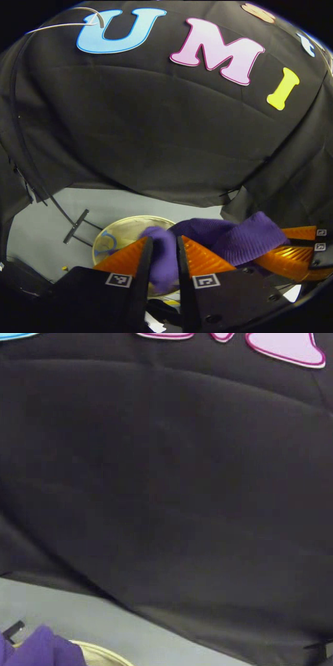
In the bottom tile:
In this photo, of the spot at (291, 657) and the spot at (154, 408), the one closer to the camera is the spot at (154, 408).
The camera sees the spot at (151, 600) at a depth of 73.3 cm.
Looking at the spot at (128, 334) and the spot at (180, 485), what sits nearer the lens is the spot at (128, 334).
The spot at (43, 568) is at a depth of 80.7 cm.
